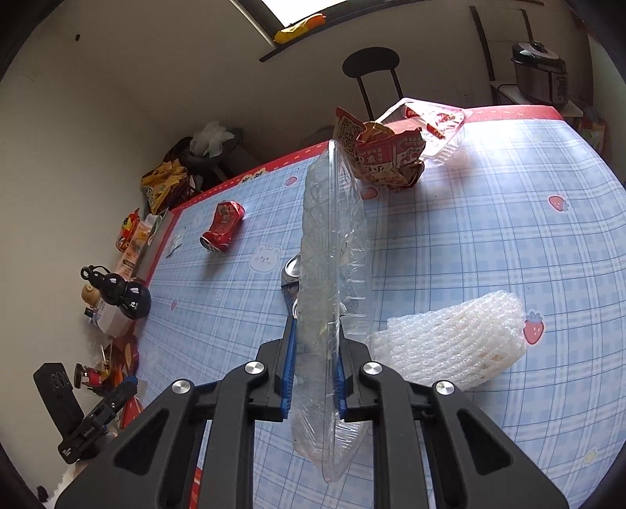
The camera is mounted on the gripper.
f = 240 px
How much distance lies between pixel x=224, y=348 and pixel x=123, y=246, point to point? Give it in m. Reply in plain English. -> I get 0.745 metres.
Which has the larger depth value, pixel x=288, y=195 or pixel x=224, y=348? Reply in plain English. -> My answer is pixel x=288, y=195.
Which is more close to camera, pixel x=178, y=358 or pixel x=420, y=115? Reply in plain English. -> Should be pixel x=420, y=115.
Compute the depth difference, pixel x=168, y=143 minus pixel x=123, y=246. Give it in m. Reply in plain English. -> It's 0.434 metres farther away.
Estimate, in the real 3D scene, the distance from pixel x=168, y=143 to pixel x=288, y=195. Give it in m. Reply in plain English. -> About 1.260 metres, straight-line.
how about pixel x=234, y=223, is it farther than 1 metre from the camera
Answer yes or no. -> no
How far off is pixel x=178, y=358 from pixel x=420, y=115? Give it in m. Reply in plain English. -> About 0.584 metres, straight-line.
